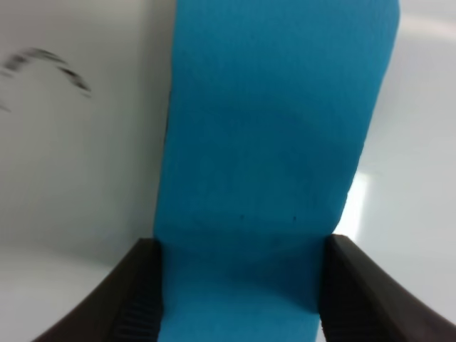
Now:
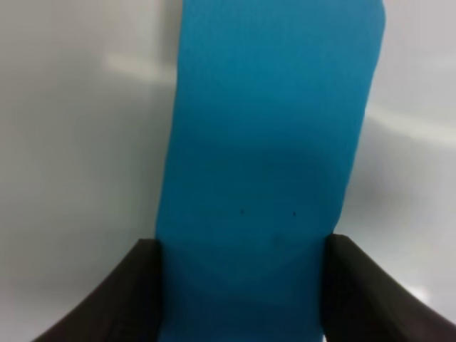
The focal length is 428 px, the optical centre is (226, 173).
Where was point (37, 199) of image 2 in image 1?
out of view
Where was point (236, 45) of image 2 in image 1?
out of view
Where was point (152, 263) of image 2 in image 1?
on the gripper
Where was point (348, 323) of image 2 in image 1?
on the gripper
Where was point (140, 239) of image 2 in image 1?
on the gripper
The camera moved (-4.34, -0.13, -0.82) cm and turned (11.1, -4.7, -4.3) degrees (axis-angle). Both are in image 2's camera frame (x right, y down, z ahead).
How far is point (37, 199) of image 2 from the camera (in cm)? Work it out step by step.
Match in image 1: out of view, so can't triangulate
Depth by eye ≈ 11.4 cm
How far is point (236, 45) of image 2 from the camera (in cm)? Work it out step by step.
Match in image 1: out of view, so can't triangulate
Depth by eye ≈ 10.4 cm
